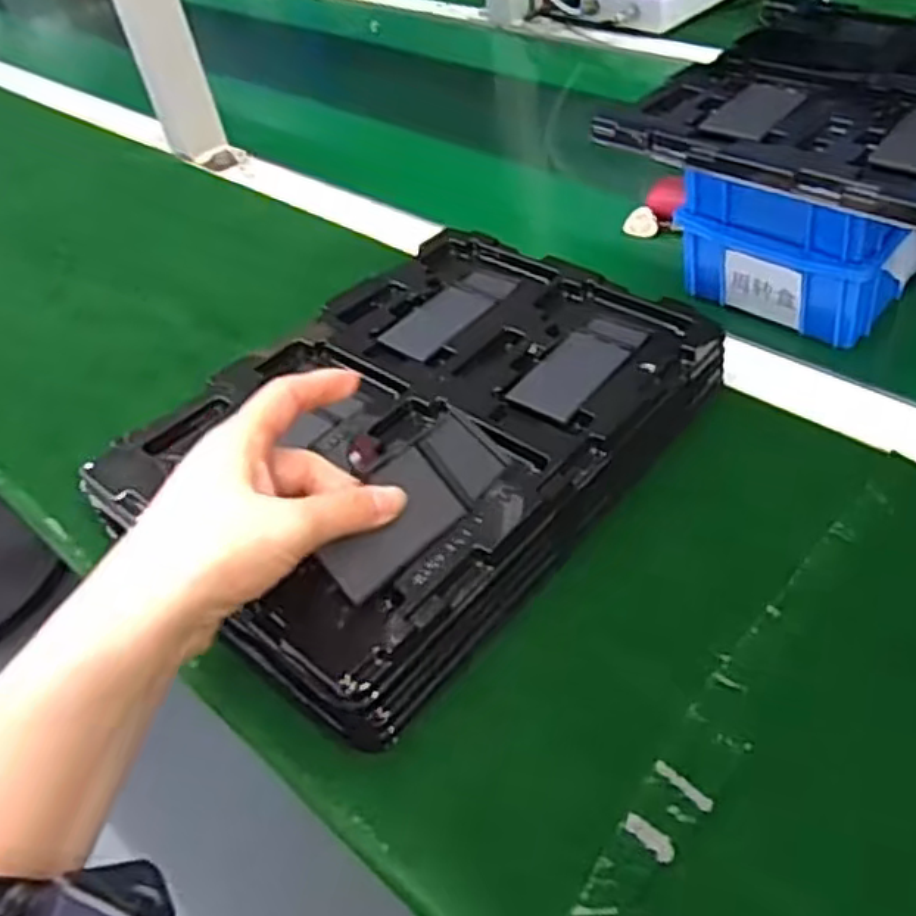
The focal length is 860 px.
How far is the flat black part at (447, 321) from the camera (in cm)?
51.3
